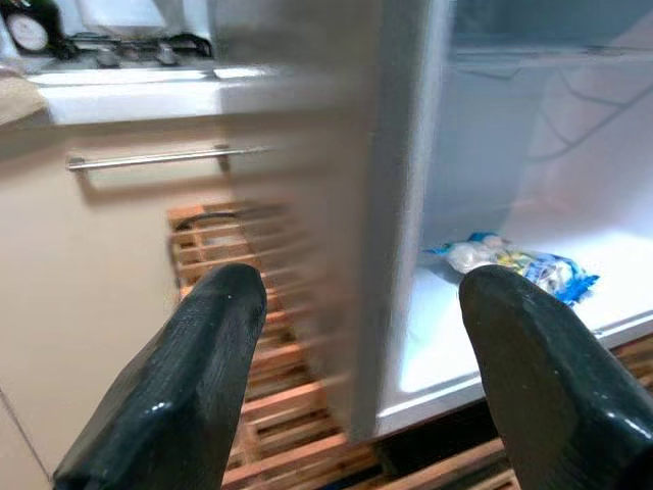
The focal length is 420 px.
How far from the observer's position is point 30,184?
520mm

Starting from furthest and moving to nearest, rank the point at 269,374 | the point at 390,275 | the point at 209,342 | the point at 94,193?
the point at 94,193, the point at 269,374, the point at 390,275, the point at 209,342

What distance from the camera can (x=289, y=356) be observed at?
0.355 meters

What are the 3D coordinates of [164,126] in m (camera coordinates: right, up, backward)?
(-0.224, 0.162, -0.553)

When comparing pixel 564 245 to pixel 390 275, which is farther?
pixel 564 245

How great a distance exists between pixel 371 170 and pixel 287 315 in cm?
23.0

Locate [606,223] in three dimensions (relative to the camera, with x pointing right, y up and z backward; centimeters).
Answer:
(31.7, 2.8, -47.6)

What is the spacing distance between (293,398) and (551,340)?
0.277m

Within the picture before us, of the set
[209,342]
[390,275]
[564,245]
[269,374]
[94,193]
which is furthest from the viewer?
[94,193]

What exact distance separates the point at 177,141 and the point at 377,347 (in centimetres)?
45.0

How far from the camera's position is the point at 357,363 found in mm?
251

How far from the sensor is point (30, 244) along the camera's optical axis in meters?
0.556

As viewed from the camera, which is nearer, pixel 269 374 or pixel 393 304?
pixel 393 304

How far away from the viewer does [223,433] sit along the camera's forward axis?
73mm

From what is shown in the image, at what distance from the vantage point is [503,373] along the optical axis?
82 mm

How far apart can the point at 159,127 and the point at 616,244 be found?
571 millimetres

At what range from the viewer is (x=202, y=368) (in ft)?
0.205

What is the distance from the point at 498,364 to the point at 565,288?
319 mm

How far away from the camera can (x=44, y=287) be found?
1.948 feet

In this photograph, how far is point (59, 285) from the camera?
60.1 cm

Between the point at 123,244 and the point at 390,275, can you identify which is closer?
the point at 390,275

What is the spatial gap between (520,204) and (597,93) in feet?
0.476

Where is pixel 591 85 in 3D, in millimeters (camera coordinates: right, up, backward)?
(283, 177, -450)
